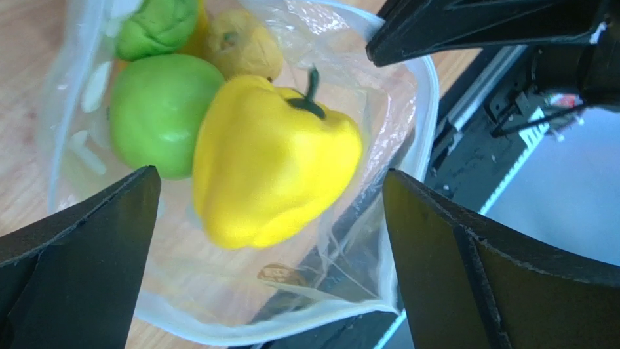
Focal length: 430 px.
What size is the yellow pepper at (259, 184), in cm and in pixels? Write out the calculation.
Physical size ≈ 8.1 cm
Opposite edges: (229, 248), (303, 96)
Apparent size = √((303 − 229)² + (248 − 96)²) = 169 px
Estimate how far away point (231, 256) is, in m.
0.41
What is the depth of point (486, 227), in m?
0.09
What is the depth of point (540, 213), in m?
0.59
